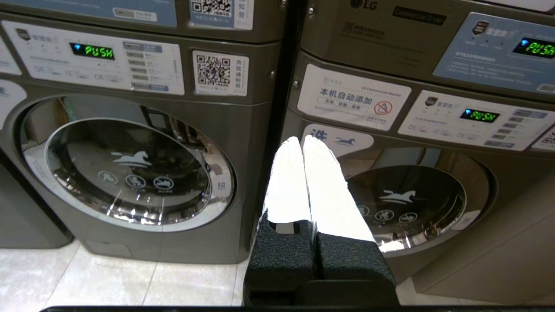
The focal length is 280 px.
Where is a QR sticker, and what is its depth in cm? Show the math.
Location: (220, 68)
Endpoints: (194, 72), (247, 74)
Size in pixels = √((247 − 194)² + (74 − 72)²) = 53 px
True size ≈ 10.0 cm
Depth = focal length × true size / size in pixels = 280 × 10.0 / 53 = 52.8 cm
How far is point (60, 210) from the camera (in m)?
0.903
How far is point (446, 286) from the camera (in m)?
1.266
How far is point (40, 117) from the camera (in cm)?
61.7
